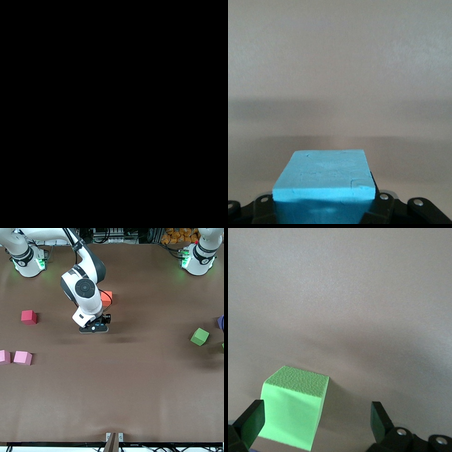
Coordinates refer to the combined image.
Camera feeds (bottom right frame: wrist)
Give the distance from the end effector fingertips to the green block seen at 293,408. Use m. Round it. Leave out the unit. 0.02
